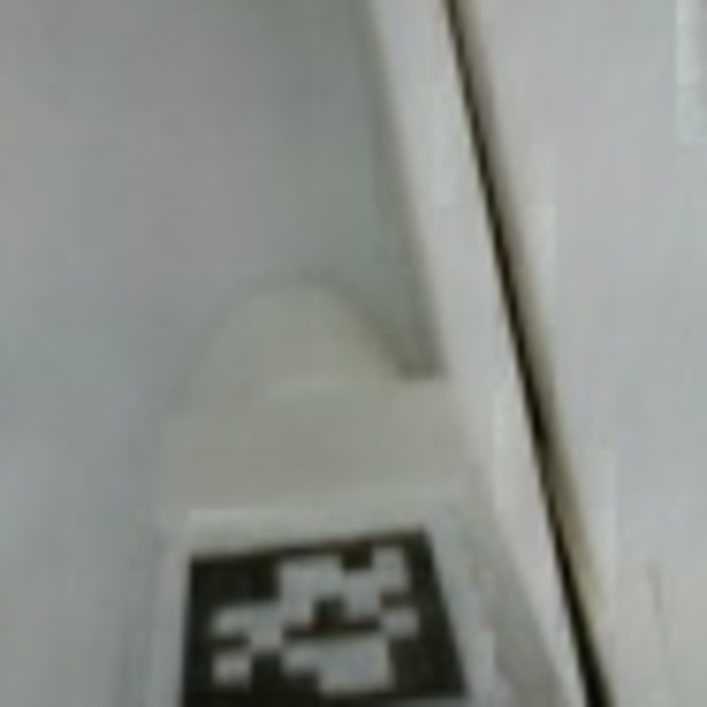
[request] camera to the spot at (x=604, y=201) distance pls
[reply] approximately 12.2cm
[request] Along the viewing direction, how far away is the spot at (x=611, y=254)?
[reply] approximately 12.3cm
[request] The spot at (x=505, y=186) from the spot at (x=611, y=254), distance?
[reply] approximately 1.1cm
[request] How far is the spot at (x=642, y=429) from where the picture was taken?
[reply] approximately 12.6cm
